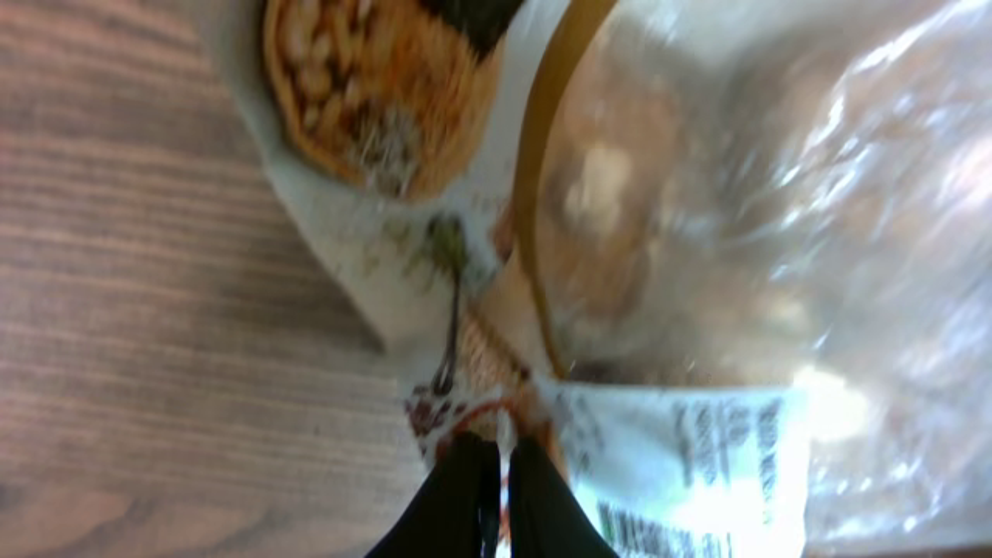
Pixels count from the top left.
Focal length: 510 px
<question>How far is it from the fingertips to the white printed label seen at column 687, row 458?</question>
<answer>40mm.</answer>
